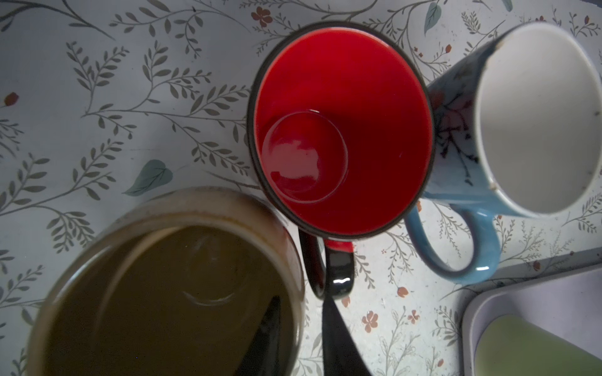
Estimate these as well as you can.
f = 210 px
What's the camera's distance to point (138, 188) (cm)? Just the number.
14.8
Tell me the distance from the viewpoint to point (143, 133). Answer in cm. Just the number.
14.8
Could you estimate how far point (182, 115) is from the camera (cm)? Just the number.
15.4
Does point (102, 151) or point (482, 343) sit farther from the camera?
point (482, 343)
